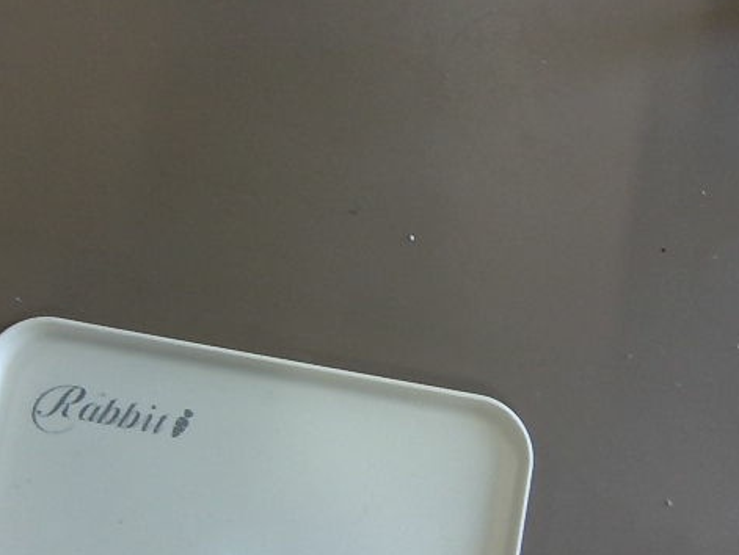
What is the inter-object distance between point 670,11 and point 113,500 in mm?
438

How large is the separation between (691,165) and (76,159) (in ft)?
1.195

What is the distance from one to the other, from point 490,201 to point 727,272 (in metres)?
0.146

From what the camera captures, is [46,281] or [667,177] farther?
[667,177]

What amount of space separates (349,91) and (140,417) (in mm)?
224

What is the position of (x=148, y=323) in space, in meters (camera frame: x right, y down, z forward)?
(-0.125, 0.026, 0.408)

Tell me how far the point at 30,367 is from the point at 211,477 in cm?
11.7

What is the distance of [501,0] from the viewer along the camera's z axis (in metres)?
0.445

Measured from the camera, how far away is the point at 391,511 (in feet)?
1.322

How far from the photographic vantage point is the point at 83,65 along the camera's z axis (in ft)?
1.390

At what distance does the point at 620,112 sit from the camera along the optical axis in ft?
1.448

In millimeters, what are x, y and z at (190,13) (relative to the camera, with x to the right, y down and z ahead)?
(-107, -159, 431)

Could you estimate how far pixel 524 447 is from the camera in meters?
0.403

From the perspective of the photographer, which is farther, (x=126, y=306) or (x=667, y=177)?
(x=667, y=177)

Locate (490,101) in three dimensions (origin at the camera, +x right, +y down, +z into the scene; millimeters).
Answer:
(73, -106, 437)

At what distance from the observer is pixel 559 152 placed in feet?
1.430

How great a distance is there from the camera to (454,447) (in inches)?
16.08

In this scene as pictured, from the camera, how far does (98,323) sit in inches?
16.00

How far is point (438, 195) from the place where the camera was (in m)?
0.428

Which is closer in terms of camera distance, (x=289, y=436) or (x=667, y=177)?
(x=289, y=436)

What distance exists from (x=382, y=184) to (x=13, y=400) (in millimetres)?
240
